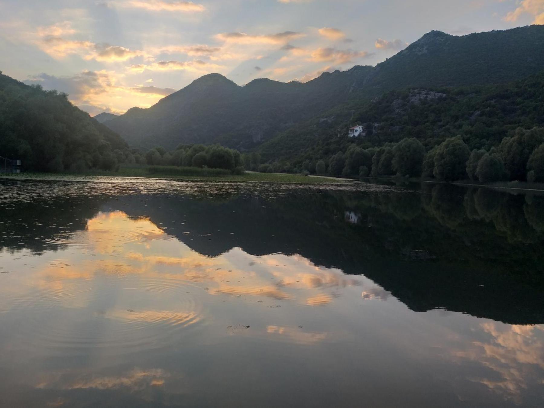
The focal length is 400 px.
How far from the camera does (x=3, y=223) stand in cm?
1452

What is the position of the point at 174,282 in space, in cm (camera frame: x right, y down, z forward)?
(-210, 170, 872)

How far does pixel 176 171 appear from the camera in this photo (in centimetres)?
7481

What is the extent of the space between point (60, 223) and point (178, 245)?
5765mm

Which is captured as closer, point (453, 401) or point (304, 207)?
point (453, 401)

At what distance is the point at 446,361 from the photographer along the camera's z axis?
580 centimetres

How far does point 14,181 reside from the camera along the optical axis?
3803cm

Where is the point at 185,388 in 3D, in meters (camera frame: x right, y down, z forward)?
(-1.00, 2.14, 4.66)

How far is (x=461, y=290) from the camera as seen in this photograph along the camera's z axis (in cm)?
951

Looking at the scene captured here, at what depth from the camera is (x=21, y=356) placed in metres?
5.25

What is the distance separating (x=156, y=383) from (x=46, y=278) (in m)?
5.02

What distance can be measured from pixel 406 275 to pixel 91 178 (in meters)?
46.8

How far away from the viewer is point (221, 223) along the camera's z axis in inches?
687

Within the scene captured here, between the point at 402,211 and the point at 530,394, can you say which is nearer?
the point at 530,394

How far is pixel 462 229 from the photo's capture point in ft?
63.6

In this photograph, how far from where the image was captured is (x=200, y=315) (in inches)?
271

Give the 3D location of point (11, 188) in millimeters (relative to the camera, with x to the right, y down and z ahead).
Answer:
(-18662, -1093, 28844)

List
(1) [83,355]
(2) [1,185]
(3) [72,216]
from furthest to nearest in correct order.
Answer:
1. (2) [1,185]
2. (3) [72,216]
3. (1) [83,355]

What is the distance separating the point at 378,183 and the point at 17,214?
59129 mm

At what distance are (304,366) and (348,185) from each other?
54.0m

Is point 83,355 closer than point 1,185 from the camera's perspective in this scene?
Yes

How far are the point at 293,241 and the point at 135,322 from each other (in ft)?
28.9

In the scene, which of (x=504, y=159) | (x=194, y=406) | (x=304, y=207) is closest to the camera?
(x=194, y=406)
